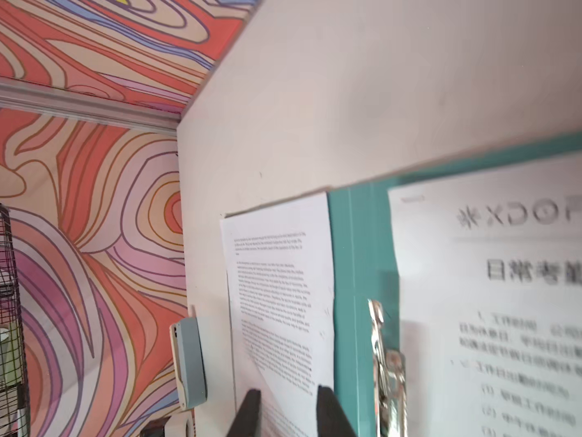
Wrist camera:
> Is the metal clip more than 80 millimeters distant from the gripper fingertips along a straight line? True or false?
True
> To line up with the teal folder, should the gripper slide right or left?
Right
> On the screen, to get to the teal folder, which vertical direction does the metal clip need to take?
Up
